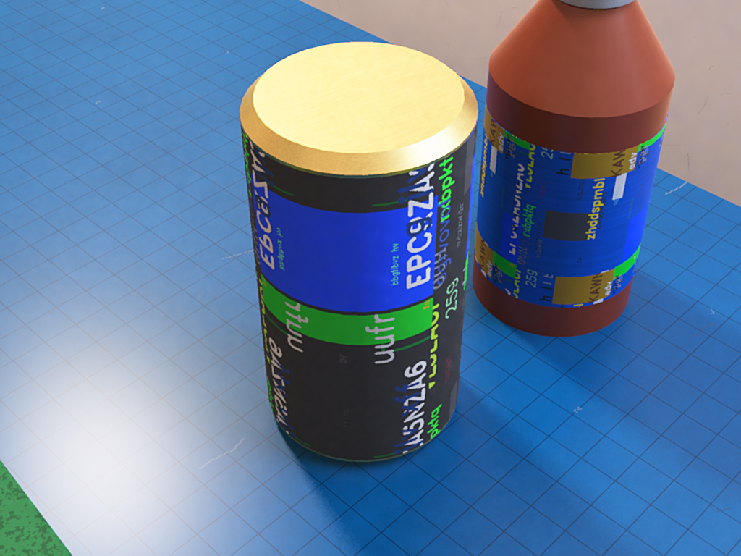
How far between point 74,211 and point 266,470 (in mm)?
169

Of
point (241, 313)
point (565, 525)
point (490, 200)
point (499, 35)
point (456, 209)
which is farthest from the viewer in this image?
point (499, 35)

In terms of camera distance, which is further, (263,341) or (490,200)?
(490,200)

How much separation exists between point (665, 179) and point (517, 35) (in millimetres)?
153

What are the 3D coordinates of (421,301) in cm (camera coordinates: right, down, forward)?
(1.5, 0.7, 30.0)

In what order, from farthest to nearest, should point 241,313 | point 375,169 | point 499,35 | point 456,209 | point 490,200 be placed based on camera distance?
point 499,35 > point 241,313 > point 490,200 > point 456,209 > point 375,169

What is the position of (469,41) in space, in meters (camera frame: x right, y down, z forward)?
(0.069, -0.164, 0.724)

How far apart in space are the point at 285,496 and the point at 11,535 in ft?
0.28

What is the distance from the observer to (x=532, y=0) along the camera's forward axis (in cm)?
66.7

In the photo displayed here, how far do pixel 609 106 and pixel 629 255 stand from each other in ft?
0.23

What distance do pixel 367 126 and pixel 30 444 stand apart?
16.7 cm

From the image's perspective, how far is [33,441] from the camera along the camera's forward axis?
35.3cm

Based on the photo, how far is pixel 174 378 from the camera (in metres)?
0.37

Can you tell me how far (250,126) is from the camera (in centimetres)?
28.0

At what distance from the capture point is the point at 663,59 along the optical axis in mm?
339

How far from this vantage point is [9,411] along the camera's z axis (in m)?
0.36

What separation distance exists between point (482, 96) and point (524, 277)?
6.63 inches

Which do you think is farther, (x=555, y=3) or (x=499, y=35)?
(x=499, y=35)

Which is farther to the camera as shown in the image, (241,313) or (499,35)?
(499,35)

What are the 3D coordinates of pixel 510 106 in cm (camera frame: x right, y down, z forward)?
(4.5, -5.5, 33.9)

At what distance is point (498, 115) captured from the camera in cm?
34.7

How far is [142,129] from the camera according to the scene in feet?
1.63

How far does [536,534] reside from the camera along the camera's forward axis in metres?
0.32
